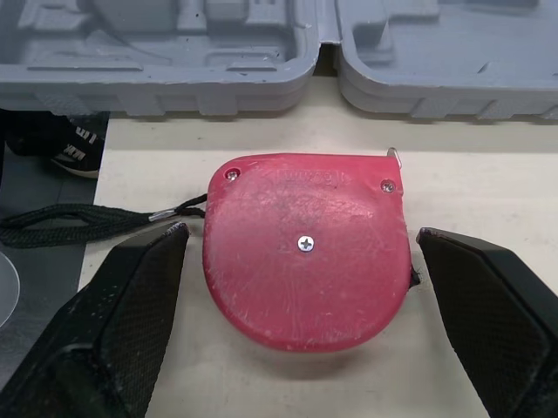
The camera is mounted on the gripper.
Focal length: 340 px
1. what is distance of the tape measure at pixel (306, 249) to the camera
8.5 cm.
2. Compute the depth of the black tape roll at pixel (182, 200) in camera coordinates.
Not visible.
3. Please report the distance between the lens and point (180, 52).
12.3 cm.
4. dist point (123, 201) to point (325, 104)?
7.7 cm.
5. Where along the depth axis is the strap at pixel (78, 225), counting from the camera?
11.2 cm.
